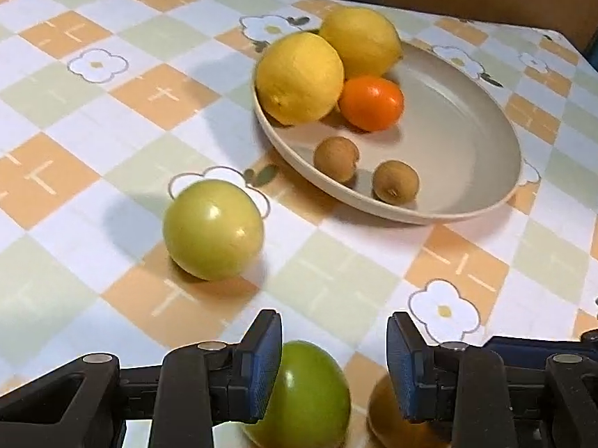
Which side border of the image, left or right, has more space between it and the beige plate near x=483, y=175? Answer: Left
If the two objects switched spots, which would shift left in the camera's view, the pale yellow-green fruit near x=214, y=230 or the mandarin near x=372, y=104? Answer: The mandarin
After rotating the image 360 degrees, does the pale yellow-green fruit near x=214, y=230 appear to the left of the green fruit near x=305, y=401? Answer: Yes
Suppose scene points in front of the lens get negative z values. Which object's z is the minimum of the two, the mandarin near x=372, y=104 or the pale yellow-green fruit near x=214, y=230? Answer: The mandarin
